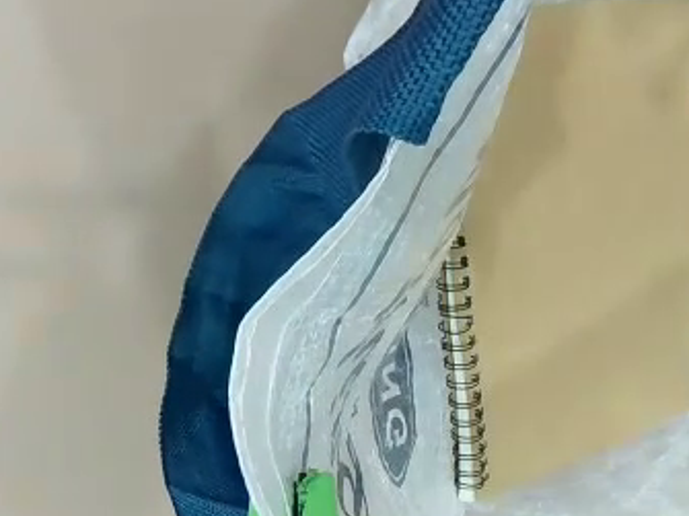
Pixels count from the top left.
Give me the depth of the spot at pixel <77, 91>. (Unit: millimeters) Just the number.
348

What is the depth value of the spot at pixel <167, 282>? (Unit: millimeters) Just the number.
364

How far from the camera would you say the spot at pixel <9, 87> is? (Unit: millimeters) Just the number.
340

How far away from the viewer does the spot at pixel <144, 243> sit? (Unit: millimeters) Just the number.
360

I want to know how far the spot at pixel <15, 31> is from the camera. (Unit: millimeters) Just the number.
338

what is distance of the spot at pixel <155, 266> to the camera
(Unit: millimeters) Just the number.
362

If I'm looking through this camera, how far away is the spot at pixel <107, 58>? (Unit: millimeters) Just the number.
350

